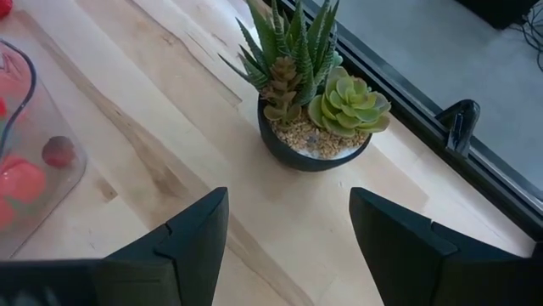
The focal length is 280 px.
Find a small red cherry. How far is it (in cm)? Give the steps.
Position in the image: (57, 152)
Opposite edges: (48, 141), (70, 163)
Size in the image = √((70 - 48)² + (163 - 141)²) = 31 px
Real size ≈ 2.7 cm
Distance from the camera = focal length · real size / size in the image = 280 · 2.7 / 31 = 24.4 cm
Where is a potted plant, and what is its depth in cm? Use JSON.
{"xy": [321, 110], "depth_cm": 21.8}
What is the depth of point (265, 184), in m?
0.259
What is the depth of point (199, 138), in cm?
26.3
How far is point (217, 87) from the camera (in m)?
0.291
